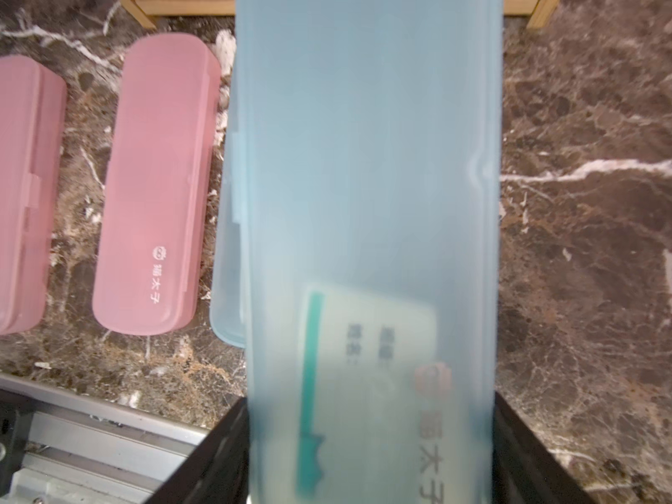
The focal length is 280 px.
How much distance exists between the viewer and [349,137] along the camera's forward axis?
73 millimetres

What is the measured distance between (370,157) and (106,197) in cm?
24.5

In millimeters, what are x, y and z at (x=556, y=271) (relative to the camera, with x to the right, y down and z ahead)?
(148, 12, 177)

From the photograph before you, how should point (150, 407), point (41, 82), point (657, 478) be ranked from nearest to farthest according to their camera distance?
point (657, 478) < point (150, 407) < point (41, 82)

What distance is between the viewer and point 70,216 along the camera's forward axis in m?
0.260

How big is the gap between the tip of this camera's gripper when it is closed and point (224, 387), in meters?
0.160

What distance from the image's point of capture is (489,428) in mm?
74

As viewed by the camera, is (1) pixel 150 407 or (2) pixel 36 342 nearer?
(1) pixel 150 407

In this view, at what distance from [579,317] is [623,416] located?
0.061 meters

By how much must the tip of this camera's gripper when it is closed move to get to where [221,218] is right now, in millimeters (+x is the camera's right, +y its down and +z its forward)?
(-90, -74, 118)

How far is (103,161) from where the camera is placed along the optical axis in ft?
0.847

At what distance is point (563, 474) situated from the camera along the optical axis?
0.199ft

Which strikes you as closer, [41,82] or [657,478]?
[657,478]

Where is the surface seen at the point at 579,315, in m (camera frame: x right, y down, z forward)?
(0.160, 0.039, 0.172)

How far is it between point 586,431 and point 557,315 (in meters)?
0.070

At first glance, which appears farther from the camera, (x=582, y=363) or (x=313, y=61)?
(x=582, y=363)

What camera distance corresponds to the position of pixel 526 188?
185 millimetres

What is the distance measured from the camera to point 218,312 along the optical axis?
0.676 ft

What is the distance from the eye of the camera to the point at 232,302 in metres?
0.204

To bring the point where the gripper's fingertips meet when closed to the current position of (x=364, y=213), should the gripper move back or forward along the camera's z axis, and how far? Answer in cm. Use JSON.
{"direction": "back", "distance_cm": 2.2}

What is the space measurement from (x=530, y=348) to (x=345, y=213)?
0.584ft

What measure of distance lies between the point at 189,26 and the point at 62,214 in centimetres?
18.6

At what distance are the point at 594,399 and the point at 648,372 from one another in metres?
0.036

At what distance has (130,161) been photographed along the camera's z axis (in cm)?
23.1

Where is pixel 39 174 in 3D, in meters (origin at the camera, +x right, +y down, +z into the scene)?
(-0.242, -0.060, 0.252)

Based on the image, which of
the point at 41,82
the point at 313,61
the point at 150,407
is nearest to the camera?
the point at 313,61

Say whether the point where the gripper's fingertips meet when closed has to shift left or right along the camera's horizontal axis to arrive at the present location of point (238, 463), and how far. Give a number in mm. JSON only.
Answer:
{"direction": "left", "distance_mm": 34}
